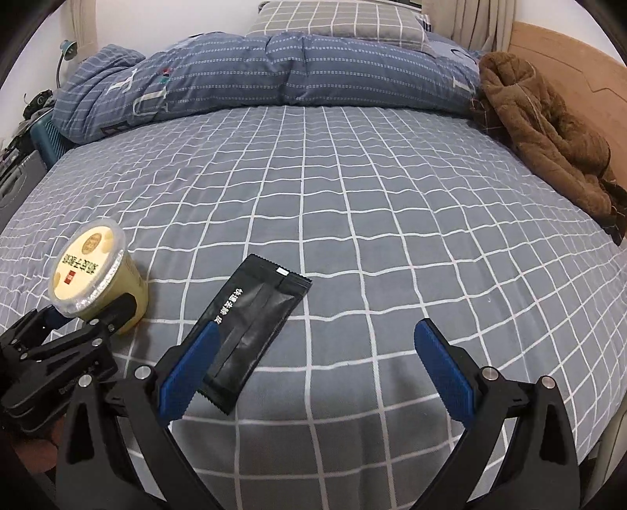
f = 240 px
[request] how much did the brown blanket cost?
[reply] can't tell from a photo
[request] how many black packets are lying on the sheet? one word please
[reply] one
[request] Does the point at (213, 299) or the point at (260, 432) sit farther from the camera?
[reply] the point at (213, 299)
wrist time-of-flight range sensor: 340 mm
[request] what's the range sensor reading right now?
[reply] 340 mm
[request] Give me the range from the camera to the point at (337, 418).
[reply] 4.9 inches
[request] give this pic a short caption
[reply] gripper over a packet and tub on a bed
[request] Assess if the point at (189, 317) is at a larger distance from the camera than the point at (456, 243). (yes/no)
[reply] no
